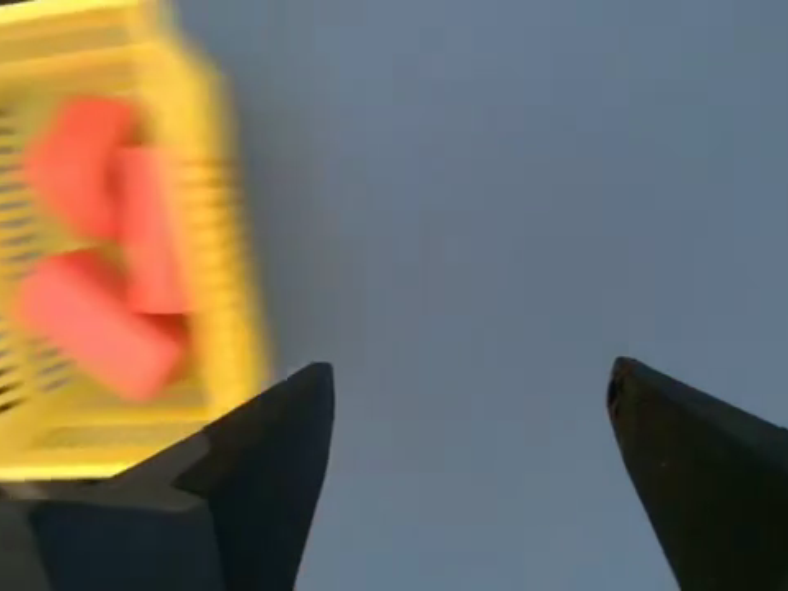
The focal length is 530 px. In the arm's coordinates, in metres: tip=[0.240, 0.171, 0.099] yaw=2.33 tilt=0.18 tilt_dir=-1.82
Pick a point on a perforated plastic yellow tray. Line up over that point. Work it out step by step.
Perforated plastic yellow tray: at (27, 424)
Spot straight below the gripper: (475, 295)
Gap right in the image ≈ -0.178 m
Gap up in the image ≈ -0.049 m
Image right, in the arm's axes = (cos(yaw), sin(yaw)) = (cos(2.33), sin(2.33)) = (-0.688, 0.725)
Image up, in the arm's axes = (-sin(yaw), cos(yaw)) = (-0.725, -0.688)
Move = gap right * image right + gap up * image up = -0.178 * (-0.688, 0.725) + (-0.049) * (-0.725, -0.688) = (0.158, -0.095) m
Goal = tip + move = (0.240, 0.171) + (0.158, -0.095) = (0.398, 0.076) m
Distance to move = sqrt(0.158^2 + (-0.095)^2) = 0.184 m
Already lined up (within 0.02 m)? 0.184 >= 0.02, so no
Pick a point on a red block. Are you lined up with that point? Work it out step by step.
Red block: at (125, 345)
Spot straight below the gripper: (475, 295)
Gap right in the image ≈ -0.138 m
Gap up in the image ≈ -0.018 m
Image right, in the arm's axes = (cos(yaw), sin(yaw)) = (cos(2.33), sin(2.33)) = (-0.688, 0.725)
Image up, in the arm's axes = (-sin(yaw), cos(yaw)) = (-0.725, -0.688)
Move = gap right * image right + gap up * image up = -0.138 * (-0.688, 0.725) + (-0.018) * (-0.725, -0.688) = (0.108, -0.088) m
Goal = tip + move = (0.240, 0.171) + (0.108, -0.088) = (0.348, 0.083) m
Distance to move = sqrt(0.108^2 + (-0.088)^2) = 0.139 m
Lined up (within 0.02 m)? 0.139 >= 0.02, so no
